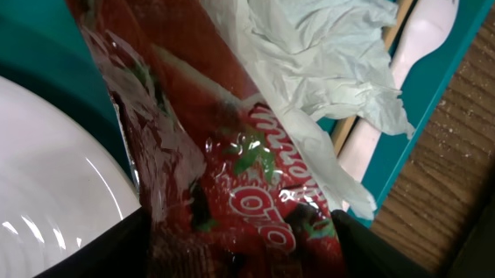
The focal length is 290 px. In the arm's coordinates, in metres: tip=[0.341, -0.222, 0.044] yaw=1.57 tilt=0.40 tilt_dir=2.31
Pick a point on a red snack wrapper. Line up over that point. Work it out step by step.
Red snack wrapper: pixel (231, 198)
Going straight down, the gripper lands at: (240, 222)
Error right in the image: about -0.009 m
Error up in the image: about 0.021 m
Image right, in the arm's axes = (cos(yaw), sin(yaw)) = (cos(1.57), sin(1.57)) = (0.001, 1.000)
Image up, in the arm's axes = (-sin(yaw), cos(yaw)) = (-1.000, 0.001)
Move = error right * image right + error up * image up = -0.009 * (0.001, 1.000) + 0.021 * (-1.000, 0.001) = (-0.021, -0.009) m
Target = tip + move = (0.341, -0.222) + (-0.021, -0.009) = (0.320, -0.231) m
Length of the move = sqrt((-0.021)^2 + (-0.009)^2) = 0.023 m
Lined up already (within 0.02 m)? 0.023 >= 0.02, so no
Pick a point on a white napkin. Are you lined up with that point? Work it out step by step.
White napkin: pixel (300, 13)
Going straight down, the gripper lands at: (240, 222)
Error right in the image: about 0.032 m
Error up in the image: about 0.072 m
Image right, in the arm's axes = (cos(yaw), sin(yaw)) = (cos(1.57), sin(1.57)) = (0.001, 1.000)
Image up, in the arm's axes = (-sin(yaw), cos(yaw)) = (-1.000, 0.001)
Move = error right * image right + error up * image up = 0.032 * (0.001, 1.000) + 0.072 * (-1.000, 0.001) = (-0.072, 0.032) m
Target = tip + move = (0.341, -0.222) + (-0.072, 0.032) = (0.269, -0.190) m
Length of the move = sqrt((-0.072)^2 + 0.032^2) = 0.079 m
Lined up (within 0.02 m)? 0.079 >= 0.02, so no
